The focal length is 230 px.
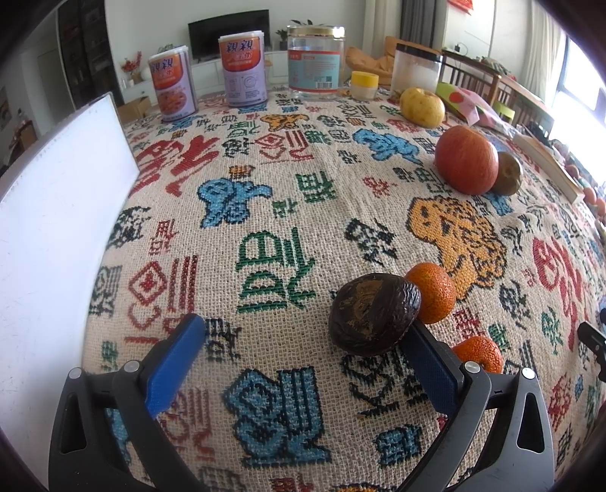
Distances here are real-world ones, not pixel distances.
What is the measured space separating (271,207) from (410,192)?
4.42 inches

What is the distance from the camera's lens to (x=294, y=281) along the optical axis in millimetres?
128

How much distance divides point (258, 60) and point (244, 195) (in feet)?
0.772

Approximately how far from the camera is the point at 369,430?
0.080 metres

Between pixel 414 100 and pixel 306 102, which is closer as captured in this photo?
pixel 414 100

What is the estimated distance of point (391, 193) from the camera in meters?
0.171

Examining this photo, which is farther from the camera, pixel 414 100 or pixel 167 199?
pixel 414 100

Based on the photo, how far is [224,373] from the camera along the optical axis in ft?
0.319

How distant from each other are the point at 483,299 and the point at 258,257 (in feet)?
0.484

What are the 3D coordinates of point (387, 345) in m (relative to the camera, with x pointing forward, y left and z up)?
(0.086, -0.036, -0.039)

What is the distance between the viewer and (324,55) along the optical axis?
0.796 feet

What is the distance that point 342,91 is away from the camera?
12.04 inches

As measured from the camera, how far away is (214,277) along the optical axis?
0.129m

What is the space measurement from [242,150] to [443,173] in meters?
0.195

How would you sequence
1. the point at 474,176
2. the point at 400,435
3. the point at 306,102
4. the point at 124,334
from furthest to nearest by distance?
1. the point at 306,102
2. the point at 474,176
3. the point at 124,334
4. the point at 400,435

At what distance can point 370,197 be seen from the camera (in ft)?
0.545

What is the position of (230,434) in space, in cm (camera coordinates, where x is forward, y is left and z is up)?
(7.9, 3.2, -8.4)

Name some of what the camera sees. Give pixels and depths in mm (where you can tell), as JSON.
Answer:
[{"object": "black-lidded container", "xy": [417, 68], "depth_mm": 262}, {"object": "small yellow-lidded pot", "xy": [364, 84], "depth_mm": 296}, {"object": "clear jar", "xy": [316, 57]}, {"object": "yellow apple", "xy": [422, 107], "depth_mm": 239}, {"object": "red apple", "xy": [466, 161], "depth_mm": 152}, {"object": "brown-green fruit", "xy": [509, 173]}]
